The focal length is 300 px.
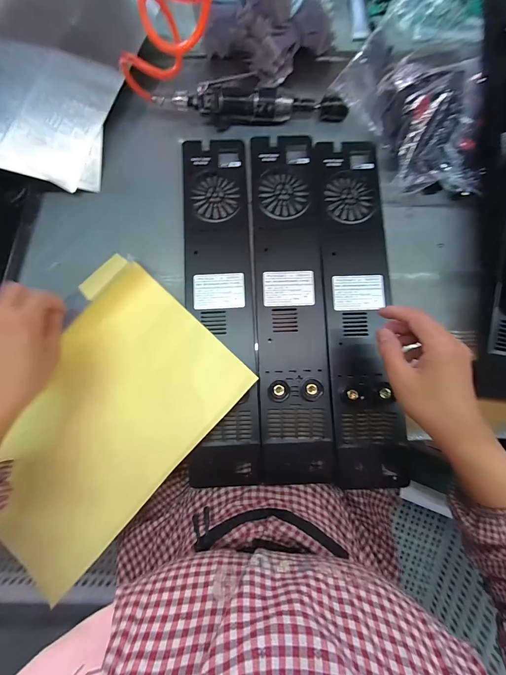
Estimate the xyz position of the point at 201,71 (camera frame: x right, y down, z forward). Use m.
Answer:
(-0.084, -0.440, 0.488)

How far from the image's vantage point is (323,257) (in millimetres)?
428

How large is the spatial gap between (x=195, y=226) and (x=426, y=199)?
35.8 centimetres

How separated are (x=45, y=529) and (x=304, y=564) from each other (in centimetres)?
34.2

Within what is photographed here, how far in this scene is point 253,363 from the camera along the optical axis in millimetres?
405

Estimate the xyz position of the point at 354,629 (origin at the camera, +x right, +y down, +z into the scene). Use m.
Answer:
(0.072, 0.208, 0.210)

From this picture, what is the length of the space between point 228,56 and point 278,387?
54.6cm

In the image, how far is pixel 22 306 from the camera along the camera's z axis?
0.980 ft

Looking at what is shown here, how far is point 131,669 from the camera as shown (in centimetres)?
19.2

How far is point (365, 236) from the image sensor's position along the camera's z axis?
436mm

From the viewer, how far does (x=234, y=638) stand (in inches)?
7.51

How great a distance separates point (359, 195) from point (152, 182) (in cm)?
32.3

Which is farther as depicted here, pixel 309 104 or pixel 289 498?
pixel 309 104

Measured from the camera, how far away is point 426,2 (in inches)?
18.81

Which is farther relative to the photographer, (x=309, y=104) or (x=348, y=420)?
(x=309, y=104)

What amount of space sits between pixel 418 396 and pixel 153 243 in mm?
426

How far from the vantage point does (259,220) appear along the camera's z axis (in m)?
0.438

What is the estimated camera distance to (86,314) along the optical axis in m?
0.385

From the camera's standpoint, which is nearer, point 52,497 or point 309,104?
point 52,497

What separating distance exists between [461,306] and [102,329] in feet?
1.685

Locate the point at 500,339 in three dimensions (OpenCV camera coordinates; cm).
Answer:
(32.4, 0.2, 38.7)
